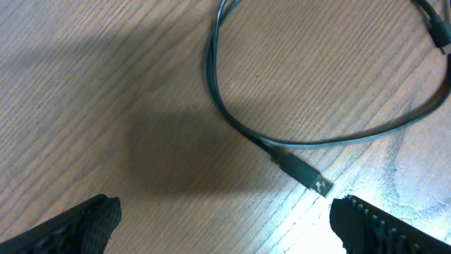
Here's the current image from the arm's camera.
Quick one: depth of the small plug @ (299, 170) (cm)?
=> approx. 18.9 cm
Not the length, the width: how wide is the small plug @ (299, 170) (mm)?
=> approx. 16 mm
